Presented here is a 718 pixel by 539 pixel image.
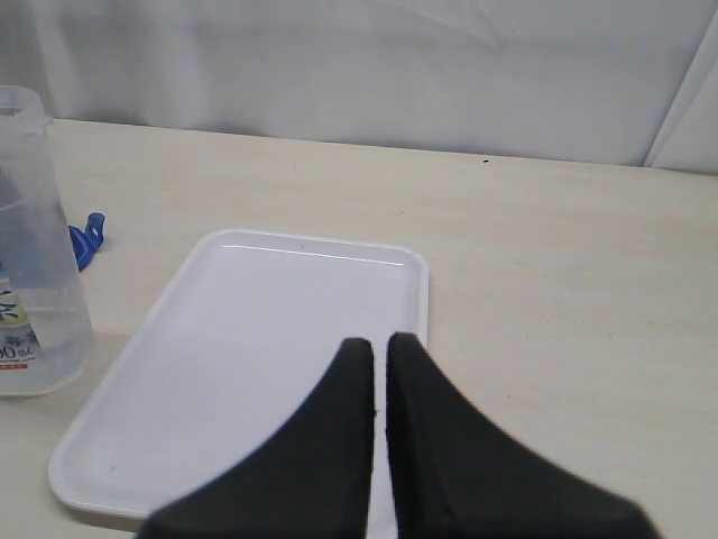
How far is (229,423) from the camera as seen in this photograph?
1.132ft

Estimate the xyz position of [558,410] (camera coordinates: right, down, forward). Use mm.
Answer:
(132, 107, 368)

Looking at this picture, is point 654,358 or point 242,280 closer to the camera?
point 654,358

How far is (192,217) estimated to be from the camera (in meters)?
0.55

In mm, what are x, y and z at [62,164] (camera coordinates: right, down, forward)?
(-334, -94, 631)

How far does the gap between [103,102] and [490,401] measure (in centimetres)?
62.6

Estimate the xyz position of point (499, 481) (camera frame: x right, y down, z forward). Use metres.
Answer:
(0.016, 0.026, 0.062)

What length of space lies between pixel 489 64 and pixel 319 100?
8.11 inches

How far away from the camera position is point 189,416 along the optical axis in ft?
1.14

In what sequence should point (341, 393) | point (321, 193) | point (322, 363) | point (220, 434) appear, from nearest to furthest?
1. point (341, 393)
2. point (220, 434)
3. point (322, 363)
4. point (321, 193)

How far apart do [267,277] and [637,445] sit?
0.969 feet

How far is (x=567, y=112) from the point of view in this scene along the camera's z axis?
2.140ft

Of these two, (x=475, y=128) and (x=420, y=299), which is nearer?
(x=420, y=299)

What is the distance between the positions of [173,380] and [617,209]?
482 mm

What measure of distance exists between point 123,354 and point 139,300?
7.2cm

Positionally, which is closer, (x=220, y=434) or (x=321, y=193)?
(x=220, y=434)

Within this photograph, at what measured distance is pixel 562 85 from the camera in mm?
633

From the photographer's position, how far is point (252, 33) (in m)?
0.64

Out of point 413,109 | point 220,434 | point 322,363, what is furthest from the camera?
point 413,109

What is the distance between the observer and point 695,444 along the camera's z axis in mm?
352

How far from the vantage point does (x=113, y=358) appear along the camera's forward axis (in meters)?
0.39

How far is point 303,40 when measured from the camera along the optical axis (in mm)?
640

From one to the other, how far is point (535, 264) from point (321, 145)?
326 millimetres
